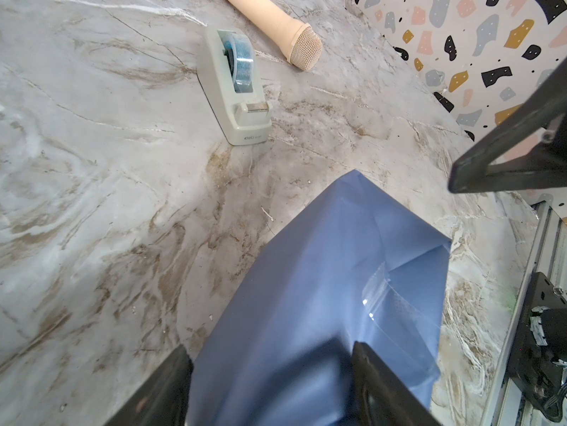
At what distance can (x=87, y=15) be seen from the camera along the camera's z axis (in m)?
0.266

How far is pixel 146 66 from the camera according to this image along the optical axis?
0.270 metres

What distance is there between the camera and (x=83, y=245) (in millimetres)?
180

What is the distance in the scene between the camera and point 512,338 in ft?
1.089

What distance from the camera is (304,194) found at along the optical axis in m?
0.287

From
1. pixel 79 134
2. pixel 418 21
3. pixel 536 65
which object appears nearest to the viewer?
pixel 79 134

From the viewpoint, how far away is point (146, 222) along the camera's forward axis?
20.5 cm

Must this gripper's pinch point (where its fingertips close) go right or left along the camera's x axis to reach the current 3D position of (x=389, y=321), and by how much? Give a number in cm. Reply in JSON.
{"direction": "right", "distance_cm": 5.2}

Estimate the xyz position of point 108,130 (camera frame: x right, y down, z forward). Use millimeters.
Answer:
(-168, -73, 224)

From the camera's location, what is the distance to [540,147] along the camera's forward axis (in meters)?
0.128

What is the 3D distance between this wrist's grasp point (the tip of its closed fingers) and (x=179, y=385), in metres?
0.033

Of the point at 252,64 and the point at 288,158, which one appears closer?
the point at 252,64

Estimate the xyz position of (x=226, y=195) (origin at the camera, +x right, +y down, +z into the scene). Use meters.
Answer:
(-0.060, -0.016, 0.246)

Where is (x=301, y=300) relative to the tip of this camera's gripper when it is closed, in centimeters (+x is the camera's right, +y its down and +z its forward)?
(1.2, -2.2, 0.3)

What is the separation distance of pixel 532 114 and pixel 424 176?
32.9 cm

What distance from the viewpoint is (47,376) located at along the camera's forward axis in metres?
0.143

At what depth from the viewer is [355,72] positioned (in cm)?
43.9

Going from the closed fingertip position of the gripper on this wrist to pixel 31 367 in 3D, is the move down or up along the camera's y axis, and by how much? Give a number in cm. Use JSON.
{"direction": "down", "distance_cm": 3.8}

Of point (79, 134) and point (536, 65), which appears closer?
point (79, 134)

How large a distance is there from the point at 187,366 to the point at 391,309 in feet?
0.289

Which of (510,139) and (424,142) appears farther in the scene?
(424,142)

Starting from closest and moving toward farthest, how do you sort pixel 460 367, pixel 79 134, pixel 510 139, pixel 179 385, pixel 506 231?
pixel 179 385 < pixel 510 139 < pixel 79 134 < pixel 460 367 < pixel 506 231

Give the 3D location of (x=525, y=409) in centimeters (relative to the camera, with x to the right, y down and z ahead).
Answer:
(29.4, 22.3, 29.2)

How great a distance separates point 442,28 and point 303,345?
679mm

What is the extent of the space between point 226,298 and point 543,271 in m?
0.547

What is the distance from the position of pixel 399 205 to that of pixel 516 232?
47.2 centimetres

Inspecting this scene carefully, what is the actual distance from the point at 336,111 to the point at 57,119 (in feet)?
1.100
